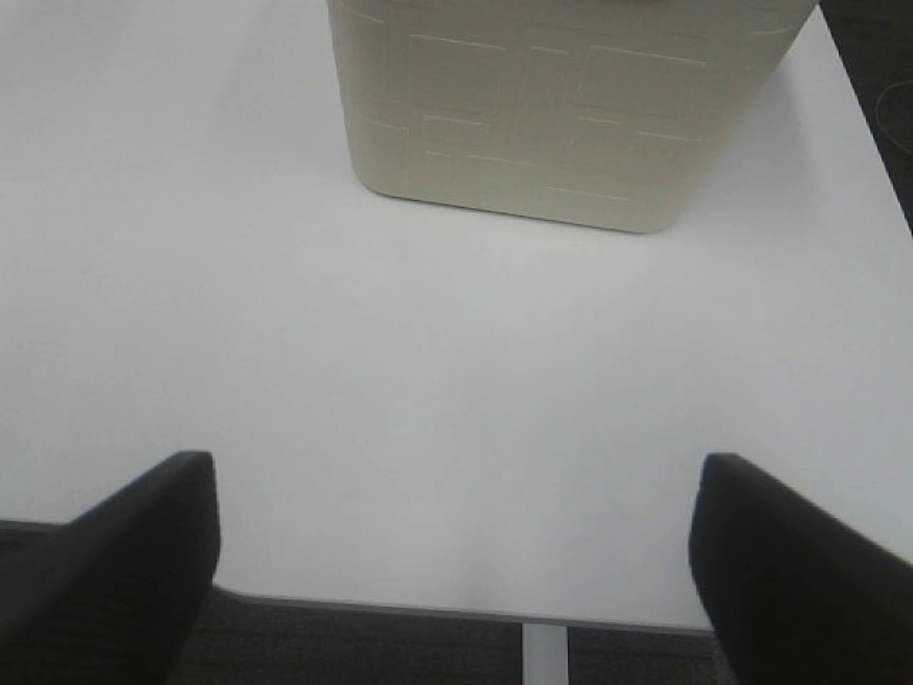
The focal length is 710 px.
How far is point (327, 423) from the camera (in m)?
0.376
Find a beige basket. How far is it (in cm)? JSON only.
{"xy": [571, 116], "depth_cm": 37.6}
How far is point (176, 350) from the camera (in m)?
0.392
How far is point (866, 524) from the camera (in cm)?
37.0
